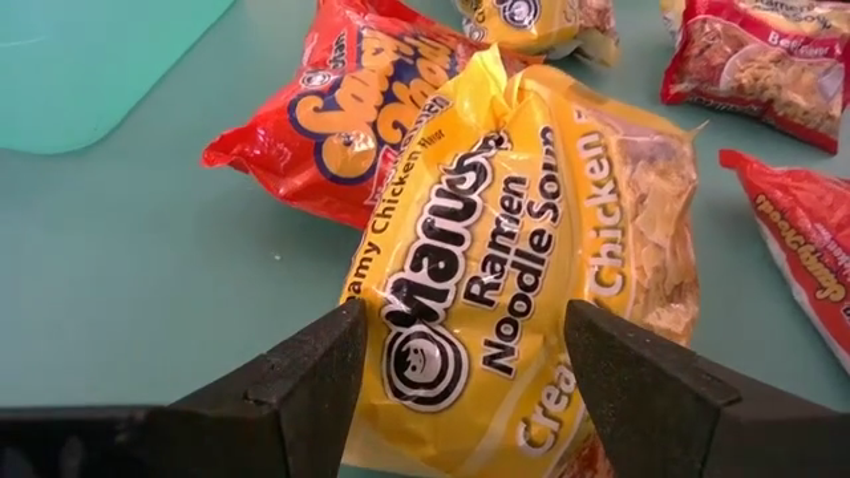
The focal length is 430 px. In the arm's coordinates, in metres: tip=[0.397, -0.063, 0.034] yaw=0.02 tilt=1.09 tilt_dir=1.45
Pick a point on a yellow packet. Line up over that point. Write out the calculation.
Yellow packet: pixel (533, 266)
Going straight down, the gripper lands at: (468, 318)
Gap right in the picture: about 0.012 m
Gap up in the picture: about 0.008 m
Picture right, in the arm's axes = (cos(yaw), sin(yaw)) = (cos(0.02), sin(0.02)) = (1.000, 0.020)
Picture up, in the arm's axes = (-sin(yaw), cos(yaw)) = (-0.020, 1.000)
Move = gap right * picture right + gap up * picture up = 0.012 * (1.000, 0.020) + 0.008 * (-0.020, 1.000) = (0.012, 0.008) m
Target = tip + move = (0.397, -0.063) + (0.012, 0.008) = (0.409, -0.055) m
Distance to move = sqrt(0.012^2 + 0.008^2) = 0.014 m
Lined up before moving (within 0.02 m)? 0.014 < 0.02, so yes
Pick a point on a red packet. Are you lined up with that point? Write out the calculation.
Red packet: pixel (359, 113)
Going straight down, the gripper lands at: (468, 318)
Gap right in the picture: about -0.036 m
Gap up in the picture: about 0.072 m
Picture right, in the arm's axes = (cos(yaw), sin(yaw)) = (cos(0.02), sin(0.02)) = (1.000, 0.020)
Picture up, in the arm's axes = (-sin(yaw), cos(yaw)) = (-0.020, 1.000)
Move = gap right * picture right + gap up * picture up = -0.036 * (1.000, 0.020) + 0.072 * (-0.020, 1.000) = (-0.037, 0.071) m
Target = tip + move = (0.397, -0.063) + (-0.037, 0.071) = (0.360, 0.008) m
Distance to move = sqrt((-0.037)^2 + 0.071^2) = 0.080 m
Lined up (within 0.02 m)? 0.080 >= 0.02, so no
